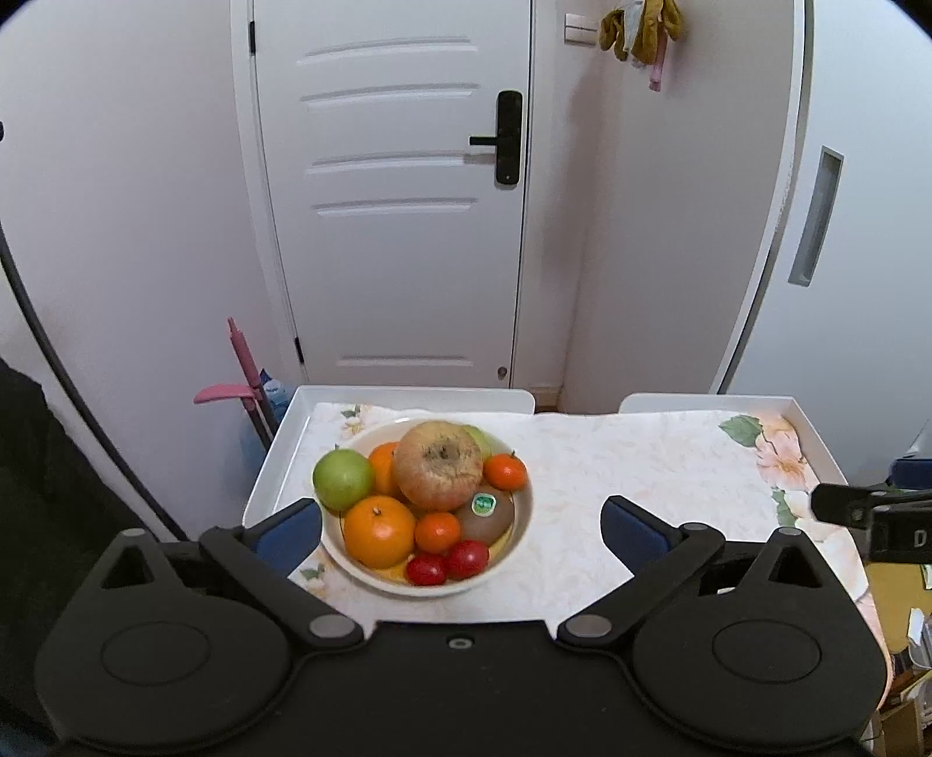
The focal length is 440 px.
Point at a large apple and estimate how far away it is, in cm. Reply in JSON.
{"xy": [438, 461], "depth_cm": 32.7}
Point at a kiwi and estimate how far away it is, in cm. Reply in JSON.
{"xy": [487, 516], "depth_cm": 35.0}
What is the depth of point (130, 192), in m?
0.593
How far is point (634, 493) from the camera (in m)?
0.417
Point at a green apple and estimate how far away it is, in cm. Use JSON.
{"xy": [344, 477], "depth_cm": 34.8}
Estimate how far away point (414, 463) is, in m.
0.325
